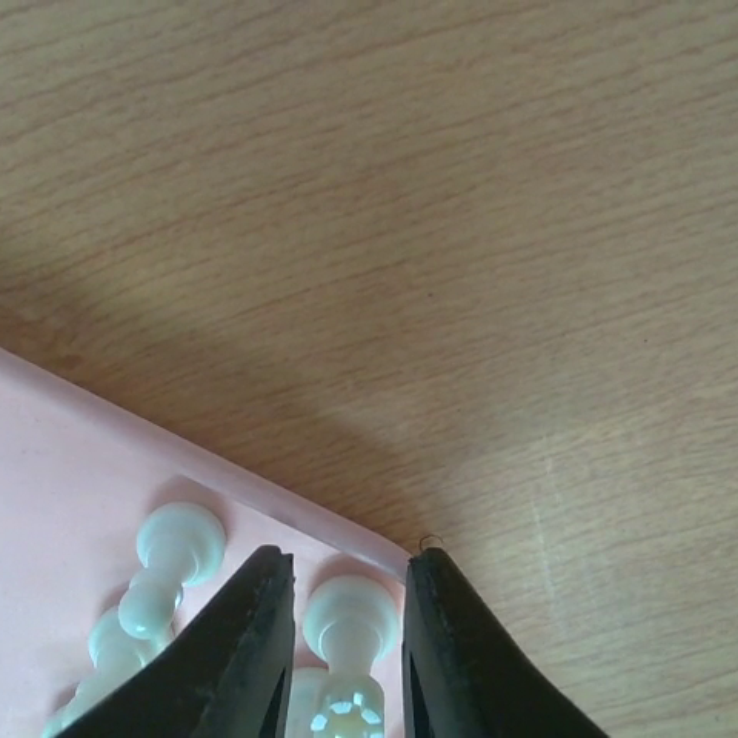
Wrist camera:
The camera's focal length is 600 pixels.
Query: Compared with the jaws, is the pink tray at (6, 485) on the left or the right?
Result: left
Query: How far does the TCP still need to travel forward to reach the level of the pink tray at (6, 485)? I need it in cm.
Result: approximately 1.6 cm
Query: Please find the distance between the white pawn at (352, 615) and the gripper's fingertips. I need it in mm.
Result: approximately 7 mm
